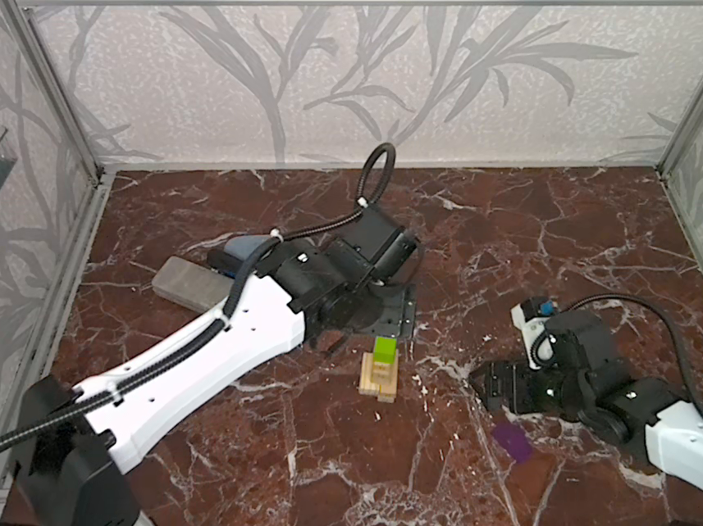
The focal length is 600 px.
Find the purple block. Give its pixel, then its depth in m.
(510, 436), 0.886 m
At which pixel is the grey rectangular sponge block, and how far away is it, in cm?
(191, 284), 102.3 cm
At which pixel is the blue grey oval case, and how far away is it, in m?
(242, 247), 1.075 m
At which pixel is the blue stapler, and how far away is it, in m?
(225, 262), 1.046 m
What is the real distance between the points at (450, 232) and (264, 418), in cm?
48.1
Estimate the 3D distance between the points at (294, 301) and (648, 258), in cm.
83.0
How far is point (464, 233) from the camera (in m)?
1.14
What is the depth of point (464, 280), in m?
1.07
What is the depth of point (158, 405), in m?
0.45
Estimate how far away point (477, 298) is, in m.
1.04
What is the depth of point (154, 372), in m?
0.46
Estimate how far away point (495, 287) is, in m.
1.06
